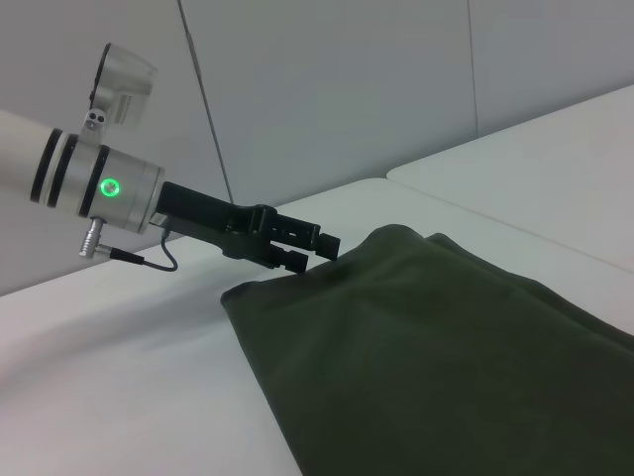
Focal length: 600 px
Q: Can you tell how far pixel (122, 145) is from the camera? (Unit: meters)
A: around 0.68 metres
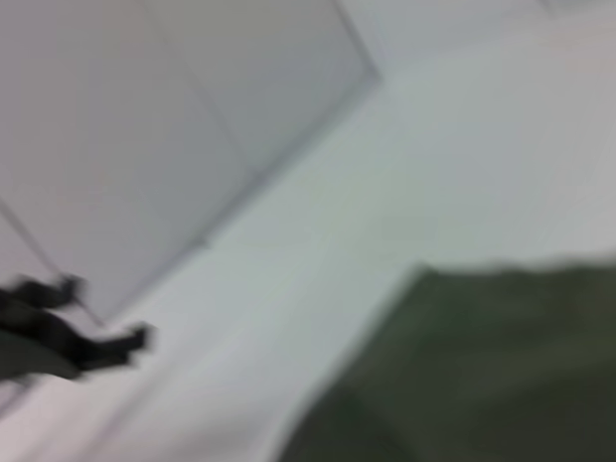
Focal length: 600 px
Q: Can you tell how far pixel (277, 452) is from the camera? (Unit: meters)
A: around 0.45 metres
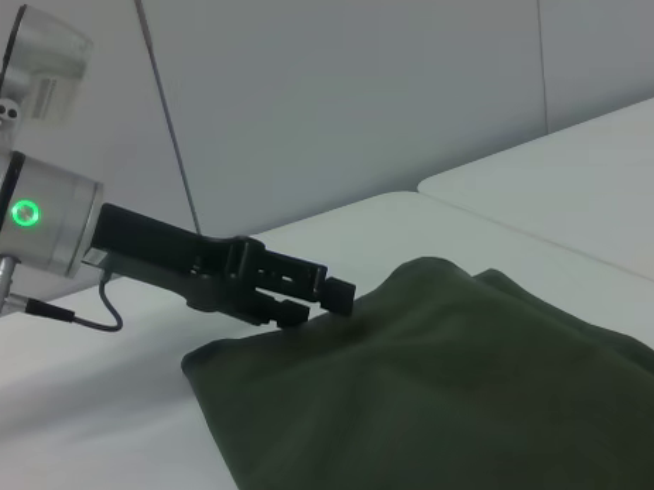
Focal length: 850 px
Q: Can you tell how far pixel (647, 343) is from the camera? (Unit: meters)
A: around 0.48 metres
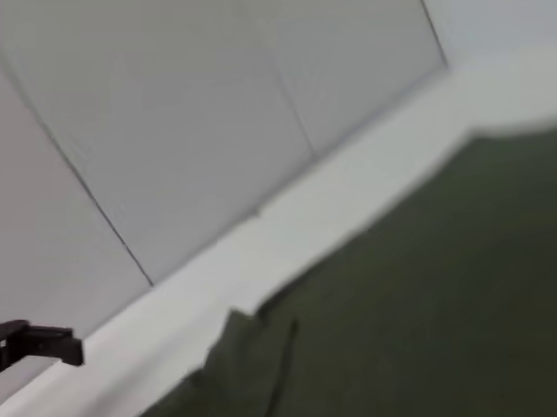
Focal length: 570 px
Q: Can you tell how far pixel (239, 88) is from the camera? (Unit: meters)
A: around 0.98 metres
